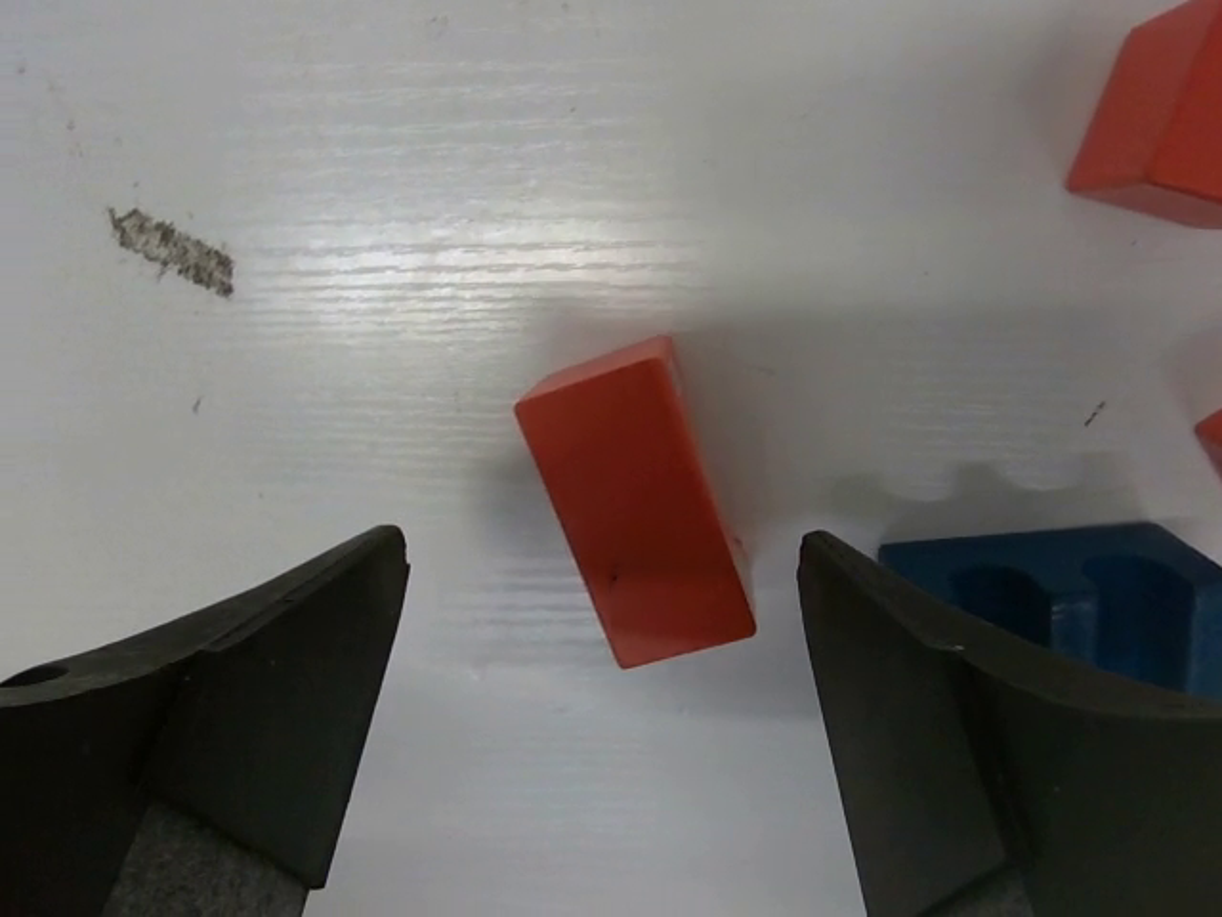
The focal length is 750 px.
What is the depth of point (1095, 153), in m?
0.14
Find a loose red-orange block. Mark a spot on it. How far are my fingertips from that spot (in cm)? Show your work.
Where the fingertips would meet: at (598, 549), depth ≈ 14.9 cm
Loose red-orange block: at (634, 501), depth ≈ 13.9 cm
Ahead = object depth − fingertip depth = 13.9 − 14.9 = -1.0 cm
Right of the fingertips ≈ 0.7 cm
Down from the fingertips ≈ -1.0 cm
Straight-line distance = √(ahead² + right² + down²) = √((-1.0)² + 0.7² + (-1.0)²) = 1.6 cm
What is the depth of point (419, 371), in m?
0.17
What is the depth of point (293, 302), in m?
0.17
